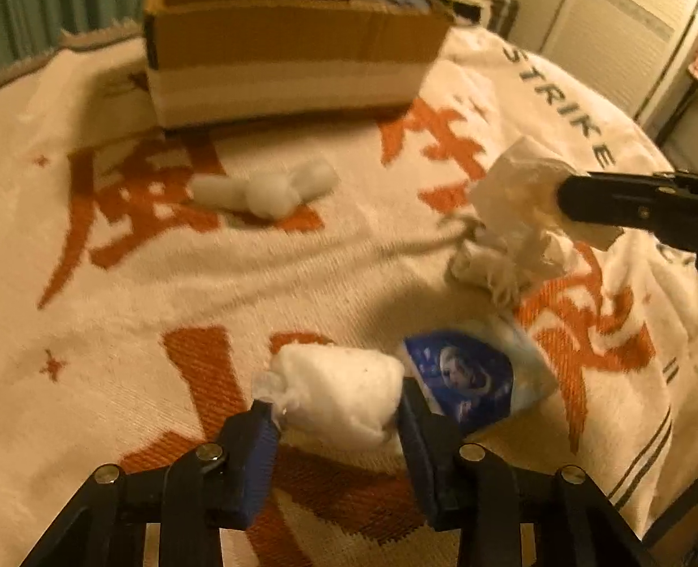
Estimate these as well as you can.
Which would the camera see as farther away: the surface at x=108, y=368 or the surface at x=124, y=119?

the surface at x=124, y=119

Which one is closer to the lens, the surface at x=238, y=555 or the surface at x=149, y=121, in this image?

the surface at x=238, y=555

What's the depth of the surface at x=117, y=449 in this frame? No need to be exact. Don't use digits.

five inches

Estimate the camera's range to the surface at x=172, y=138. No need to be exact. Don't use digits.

nine inches

